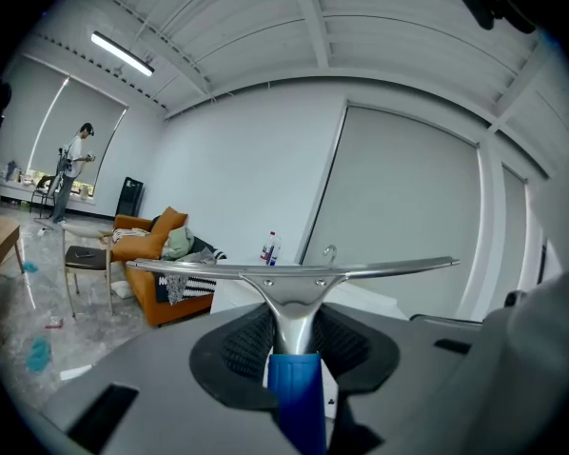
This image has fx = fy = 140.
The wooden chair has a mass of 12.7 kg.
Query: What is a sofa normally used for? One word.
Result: Sitting
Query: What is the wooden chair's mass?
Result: The wooden chair's mass is 12.7 kg.
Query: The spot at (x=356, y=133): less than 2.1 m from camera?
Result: yes
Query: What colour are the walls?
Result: The walls are white.
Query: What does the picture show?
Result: A gripper holds a metal T-shaped tool with a blue handle in a large white room with furniture and a person standing in the background.
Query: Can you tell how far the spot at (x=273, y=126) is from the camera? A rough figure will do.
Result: The depth is 1.3 m.
